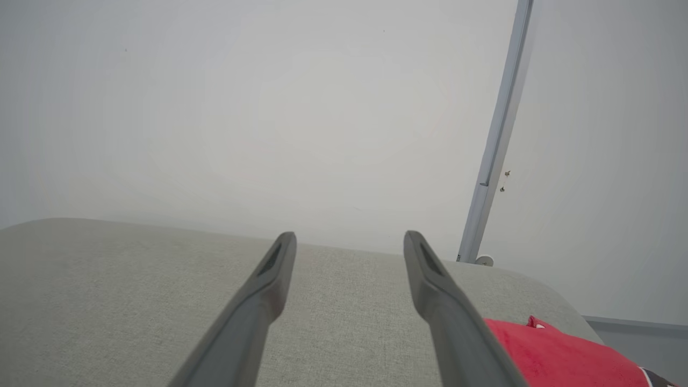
- closest between the spot at (496, 225) and the spot at (466, 327): The spot at (466, 327)
- nearest to cam (the spot at (511, 41)|the spot at (205, 308)): The spot at (205, 308)
- straight-line distance the spot at (323, 67) to the spot at (511, 41): 0.366 meters
- the spot at (438, 76) depth estimate: 0.527 meters
- distance camera to the spot at (323, 67): 0.536 meters
